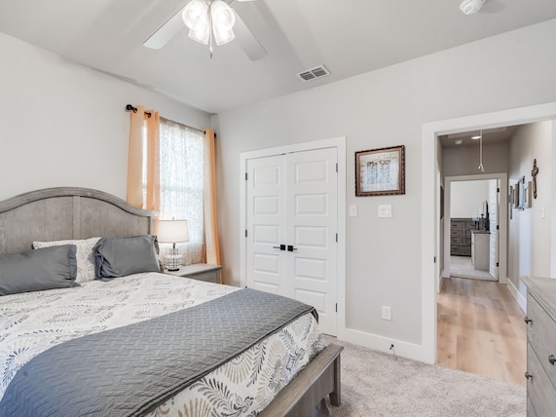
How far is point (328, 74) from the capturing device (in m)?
3.02

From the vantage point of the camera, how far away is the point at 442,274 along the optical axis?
6104mm

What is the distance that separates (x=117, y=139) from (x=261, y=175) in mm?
1667

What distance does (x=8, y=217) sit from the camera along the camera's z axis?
2.24 m

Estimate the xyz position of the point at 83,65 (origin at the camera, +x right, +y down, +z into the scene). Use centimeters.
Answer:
(-189, -138, 278)

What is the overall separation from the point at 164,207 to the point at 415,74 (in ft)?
9.73

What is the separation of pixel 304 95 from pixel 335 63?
0.59 m

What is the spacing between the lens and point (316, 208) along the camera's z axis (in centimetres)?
330

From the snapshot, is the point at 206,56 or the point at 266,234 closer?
the point at 206,56

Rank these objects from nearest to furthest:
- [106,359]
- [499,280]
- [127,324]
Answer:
1. [106,359]
2. [127,324]
3. [499,280]

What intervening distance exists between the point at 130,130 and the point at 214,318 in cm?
252

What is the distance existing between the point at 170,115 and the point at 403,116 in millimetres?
2639

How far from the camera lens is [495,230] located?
253 inches

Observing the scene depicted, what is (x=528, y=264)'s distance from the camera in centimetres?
417

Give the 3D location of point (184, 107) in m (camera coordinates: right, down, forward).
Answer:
(-1.22, -1.31, 3.78)

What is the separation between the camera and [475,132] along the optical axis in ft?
15.9

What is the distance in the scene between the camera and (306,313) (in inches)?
73.9

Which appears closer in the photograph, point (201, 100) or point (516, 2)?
point (516, 2)

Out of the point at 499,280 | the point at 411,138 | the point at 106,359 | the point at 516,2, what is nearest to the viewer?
the point at 106,359

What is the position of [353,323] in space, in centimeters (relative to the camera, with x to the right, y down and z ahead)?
(77, 118, 306)

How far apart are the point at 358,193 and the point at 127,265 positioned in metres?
2.30

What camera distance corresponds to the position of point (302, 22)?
236cm

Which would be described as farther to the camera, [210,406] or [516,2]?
[516,2]
